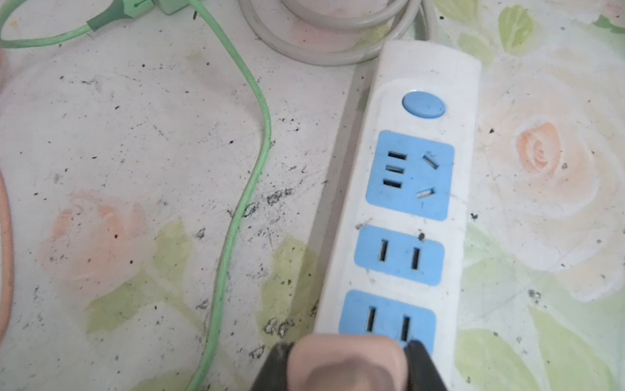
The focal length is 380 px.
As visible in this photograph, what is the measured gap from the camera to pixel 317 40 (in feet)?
0.734

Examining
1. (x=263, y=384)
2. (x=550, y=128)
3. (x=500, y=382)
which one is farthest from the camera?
(x=550, y=128)

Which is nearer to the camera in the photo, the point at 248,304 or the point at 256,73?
the point at 248,304

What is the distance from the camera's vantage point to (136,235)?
0.626 ft

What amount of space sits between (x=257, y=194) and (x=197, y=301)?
0.166ft

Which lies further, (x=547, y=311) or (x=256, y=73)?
(x=256, y=73)

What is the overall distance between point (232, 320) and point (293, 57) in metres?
0.133

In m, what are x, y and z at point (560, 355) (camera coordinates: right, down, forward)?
(0.105, 0.063, 0.162)

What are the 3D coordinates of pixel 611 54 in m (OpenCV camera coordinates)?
(0.182, -0.079, 0.210)

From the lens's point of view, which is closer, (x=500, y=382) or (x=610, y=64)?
(x=500, y=382)

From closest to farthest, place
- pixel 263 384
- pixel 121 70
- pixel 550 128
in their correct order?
1. pixel 263 384
2. pixel 550 128
3. pixel 121 70

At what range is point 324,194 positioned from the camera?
0.191 meters

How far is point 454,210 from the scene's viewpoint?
15.2cm

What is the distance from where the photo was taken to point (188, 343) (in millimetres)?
174

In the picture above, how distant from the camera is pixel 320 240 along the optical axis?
18.4cm

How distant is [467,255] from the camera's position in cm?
17.7

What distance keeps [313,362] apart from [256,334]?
0.095 m

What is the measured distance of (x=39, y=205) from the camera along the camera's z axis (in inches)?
7.83

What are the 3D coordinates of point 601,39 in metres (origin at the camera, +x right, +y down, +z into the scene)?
(0.179, -0.090, 0.213)

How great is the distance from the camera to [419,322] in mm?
135

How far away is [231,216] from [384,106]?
0.087 meters

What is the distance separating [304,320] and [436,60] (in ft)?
0.421

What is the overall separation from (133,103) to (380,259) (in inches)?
6.17
